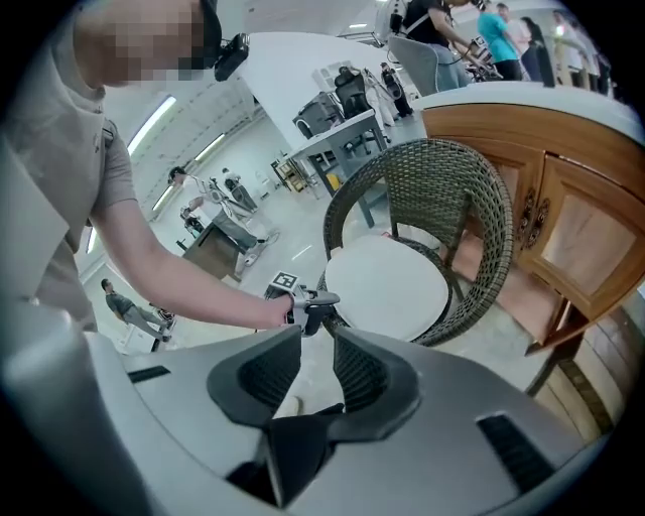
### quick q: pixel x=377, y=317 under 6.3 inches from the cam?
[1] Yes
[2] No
2

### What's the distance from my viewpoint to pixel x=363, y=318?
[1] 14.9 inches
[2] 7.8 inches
1

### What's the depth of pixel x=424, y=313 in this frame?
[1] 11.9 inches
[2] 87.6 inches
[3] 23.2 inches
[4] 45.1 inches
1

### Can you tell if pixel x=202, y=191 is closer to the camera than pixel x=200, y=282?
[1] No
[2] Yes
1

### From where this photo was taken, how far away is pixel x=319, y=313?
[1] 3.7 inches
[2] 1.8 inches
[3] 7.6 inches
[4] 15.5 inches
4

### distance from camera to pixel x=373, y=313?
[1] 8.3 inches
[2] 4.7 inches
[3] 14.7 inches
3

